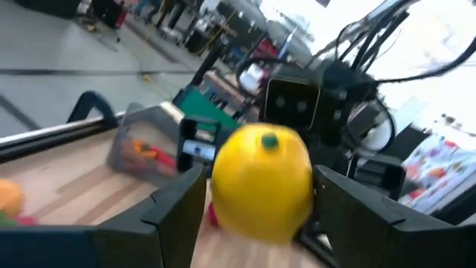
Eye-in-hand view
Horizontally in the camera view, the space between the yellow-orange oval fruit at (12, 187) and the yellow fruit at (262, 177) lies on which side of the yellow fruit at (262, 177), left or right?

Left.

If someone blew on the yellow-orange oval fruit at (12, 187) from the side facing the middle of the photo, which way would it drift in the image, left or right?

Left.

